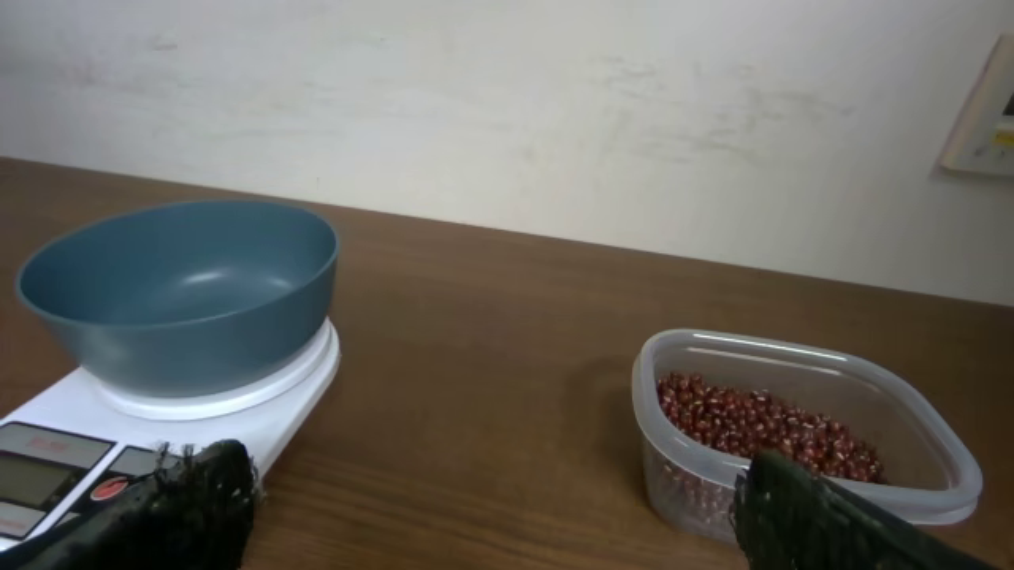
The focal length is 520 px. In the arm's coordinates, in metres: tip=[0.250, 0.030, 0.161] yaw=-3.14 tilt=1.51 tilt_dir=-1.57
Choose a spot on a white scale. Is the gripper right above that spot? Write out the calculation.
White scale: pixel (83, 436)
Going straight down, the gripper lands: below the picture
Gap right in the picture ≈ -0.225 m
Gap up in the picture ≈ 0.138 m
Picture right, in the arm's axes = (cos(yaw), sin(yaw)) = (cos(-3.14), sin(-3.14)) = (-1.000, -0.002)
Picture up, in the arm's axes = (-sin(yaw), cos(yaw)) = (0.002, -1.000)
Move = gap right × picture right + gap up × picture up = -0.225 × (-1.000, -0.002) + 0.138 × (0.002, -1.000) = (0.225, -0.138) m
Goal = tip + move = (0.250, 0.030) + (0.225, -0.138) = (0.475, -0.108) m
Distance to move = √(0.225² + (-0.138)²) = 0.264 m
Lined up (within 0.02 m)? 0.264 ≥ 0.02, so no
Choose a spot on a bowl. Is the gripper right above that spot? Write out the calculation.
Bowl: pixel (178, 293)
Going straight down, the gripper lands: below the picture
Gap right in the picture ≈ -0.229 m
Gap up in the picture ≈ 0.251 m
Picture right, in the arm's axes = (cos(yaw), sin(yaw)) = (cos(-3.14), sin(-3.14)) = (-1.000, -0.002)
Picture up, in the arm's axes = (-sin(yaw), cos(yaw)) = (0.002, -1.000)
Move = gap right × picture right + gap up × picture up = -0.229 × (-1.000, -0.002) + 0.251 × (0.002, -1.000) = (0.230, -0.251) m
Goal = tip + move = (0.250, 0.030) + (0.230, -0.251) = (0.480, -0.221) m
Distance to move = √(0.230² + (-0.251)²) = 0.340 m
Lined up (within 0.02 m)? 0.340 ≥ 0.02, so no
